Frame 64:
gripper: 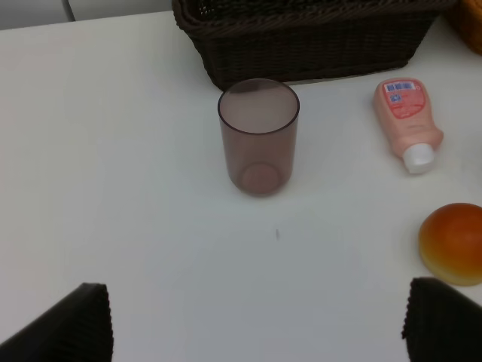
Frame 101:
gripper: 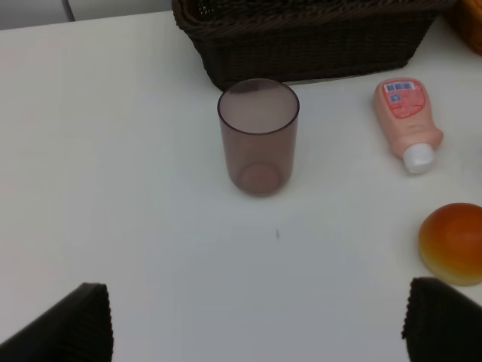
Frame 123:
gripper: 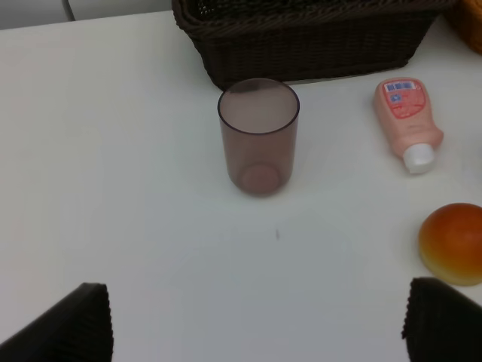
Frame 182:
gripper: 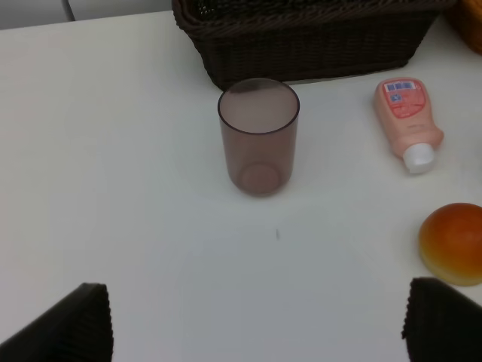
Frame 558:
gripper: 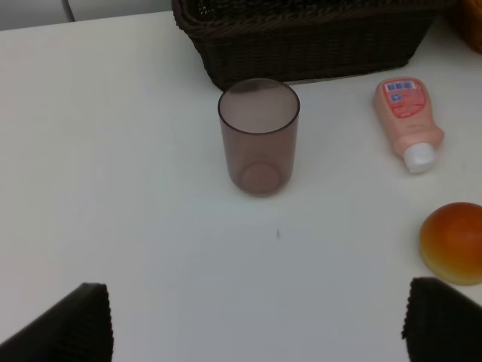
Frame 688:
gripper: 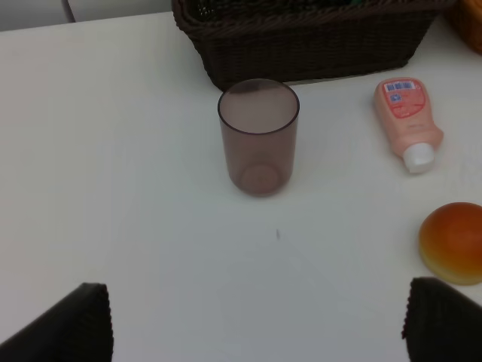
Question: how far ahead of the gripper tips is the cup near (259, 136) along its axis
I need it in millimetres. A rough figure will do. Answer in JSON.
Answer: {"result_mm": 241}

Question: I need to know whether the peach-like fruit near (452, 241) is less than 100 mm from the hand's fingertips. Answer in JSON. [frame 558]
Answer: {"result": false}

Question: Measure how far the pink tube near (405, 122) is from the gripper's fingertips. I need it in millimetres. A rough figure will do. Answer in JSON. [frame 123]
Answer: {"result_mm": 364}

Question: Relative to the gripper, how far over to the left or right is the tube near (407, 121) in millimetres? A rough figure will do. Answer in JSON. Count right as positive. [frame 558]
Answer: {"right_mm": 155}

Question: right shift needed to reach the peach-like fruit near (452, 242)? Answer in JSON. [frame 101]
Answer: {"result": true}

